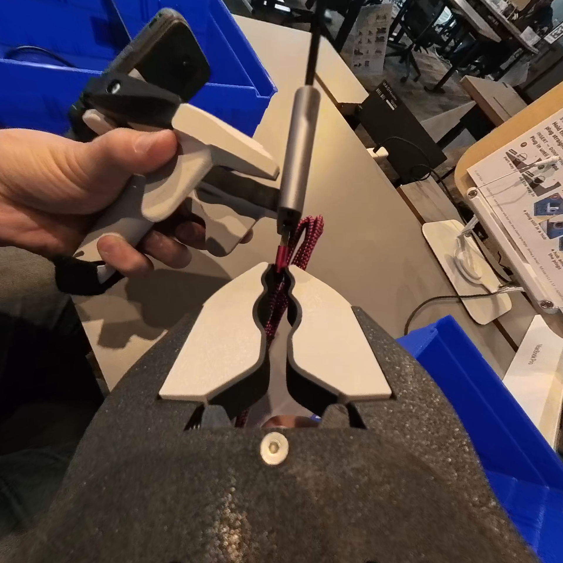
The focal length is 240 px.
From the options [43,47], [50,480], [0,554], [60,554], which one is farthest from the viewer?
[43,47]

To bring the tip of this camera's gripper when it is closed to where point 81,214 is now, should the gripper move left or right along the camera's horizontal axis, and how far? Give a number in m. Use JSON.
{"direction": "left", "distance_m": 0.129}

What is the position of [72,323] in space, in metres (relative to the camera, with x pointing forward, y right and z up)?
(0.359, -0.317, -0.064)

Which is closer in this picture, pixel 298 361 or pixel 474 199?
pixel 298 361

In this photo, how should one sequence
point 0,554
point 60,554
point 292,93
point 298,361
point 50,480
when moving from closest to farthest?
point 60,554 → point 298,361 → point 0,554 → point 50,480 → point 292,93

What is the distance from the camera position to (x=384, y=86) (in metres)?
0.58

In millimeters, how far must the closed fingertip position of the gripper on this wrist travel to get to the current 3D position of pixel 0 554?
400

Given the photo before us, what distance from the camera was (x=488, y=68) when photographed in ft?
13.25

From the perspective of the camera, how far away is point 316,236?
13.6cm

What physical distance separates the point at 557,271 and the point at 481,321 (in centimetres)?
14.7

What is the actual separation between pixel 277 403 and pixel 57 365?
1.128 feet

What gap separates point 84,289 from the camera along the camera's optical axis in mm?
157

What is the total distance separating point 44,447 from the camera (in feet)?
1.05

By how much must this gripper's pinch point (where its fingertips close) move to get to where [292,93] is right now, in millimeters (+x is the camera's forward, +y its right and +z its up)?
(365, 26, 398)

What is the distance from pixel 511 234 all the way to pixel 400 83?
12.726 ft

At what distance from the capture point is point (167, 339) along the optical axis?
0.262ft

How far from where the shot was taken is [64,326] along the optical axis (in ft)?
1.16

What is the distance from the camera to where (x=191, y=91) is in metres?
0.20

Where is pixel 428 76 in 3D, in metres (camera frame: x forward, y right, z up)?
(3.605, 2.240, 3.126)

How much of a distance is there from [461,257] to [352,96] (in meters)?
0.49

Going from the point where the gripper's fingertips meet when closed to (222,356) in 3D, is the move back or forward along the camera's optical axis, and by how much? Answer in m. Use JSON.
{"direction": "back", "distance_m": 0.070}

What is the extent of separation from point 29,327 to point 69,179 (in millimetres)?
325

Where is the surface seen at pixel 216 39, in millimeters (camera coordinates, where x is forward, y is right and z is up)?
(363, -99, 372)

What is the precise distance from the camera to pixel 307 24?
2.57m

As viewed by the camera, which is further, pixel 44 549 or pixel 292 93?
pixel 292 93

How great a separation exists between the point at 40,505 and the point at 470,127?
2093 mm
